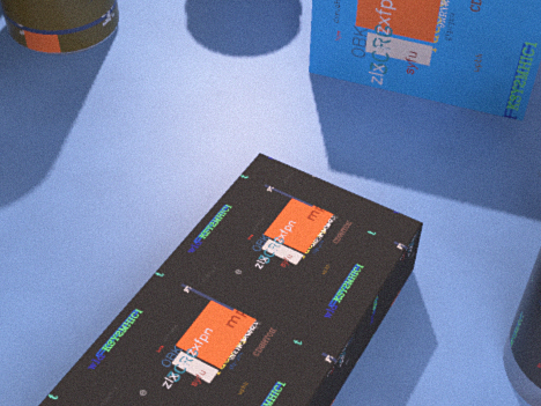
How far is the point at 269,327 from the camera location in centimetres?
35.2

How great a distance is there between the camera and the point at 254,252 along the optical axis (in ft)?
1.240

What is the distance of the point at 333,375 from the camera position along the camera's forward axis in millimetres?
348

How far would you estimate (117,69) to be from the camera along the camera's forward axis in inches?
20.32

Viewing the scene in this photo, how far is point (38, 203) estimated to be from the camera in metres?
0.445

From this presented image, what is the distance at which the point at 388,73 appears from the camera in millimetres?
497
